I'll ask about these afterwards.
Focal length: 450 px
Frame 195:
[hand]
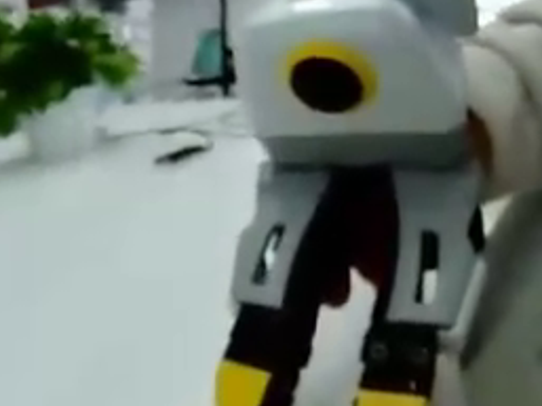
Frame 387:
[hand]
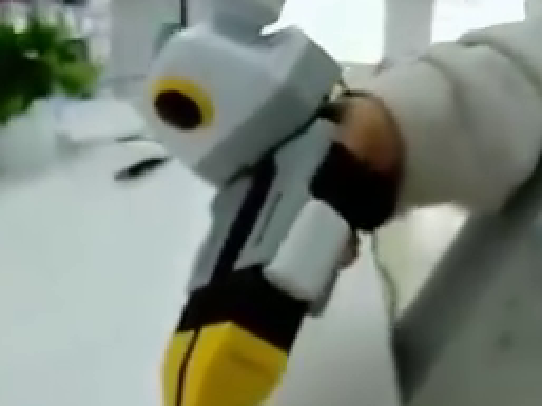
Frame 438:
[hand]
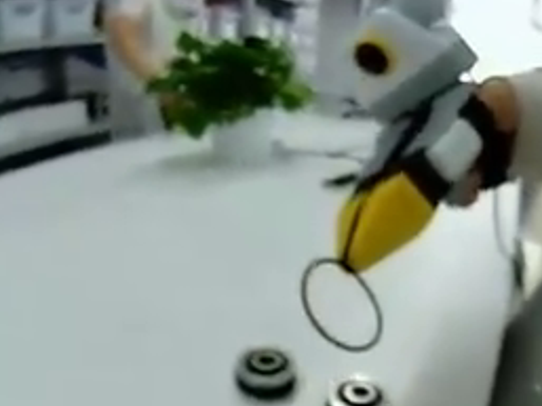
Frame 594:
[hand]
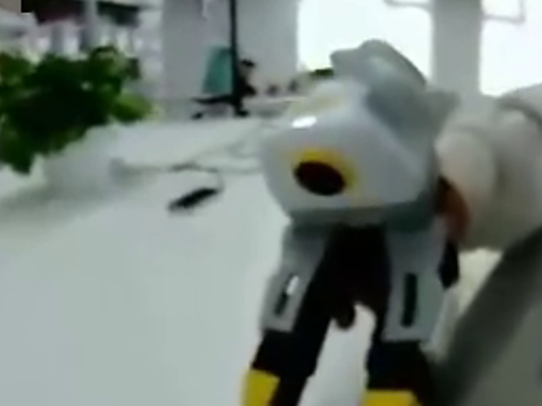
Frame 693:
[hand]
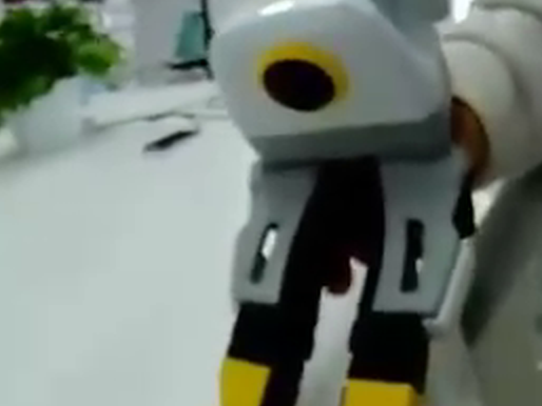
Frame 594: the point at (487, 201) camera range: 0.256 meters
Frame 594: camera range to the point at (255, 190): 0.785 meters
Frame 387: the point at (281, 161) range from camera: 0.186 meters
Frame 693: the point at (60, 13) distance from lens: 0.707 meters
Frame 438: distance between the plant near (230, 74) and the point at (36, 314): 0.666 meters
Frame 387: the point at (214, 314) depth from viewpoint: 0.153 meters
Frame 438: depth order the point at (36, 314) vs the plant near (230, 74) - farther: the plant near (230, 74)
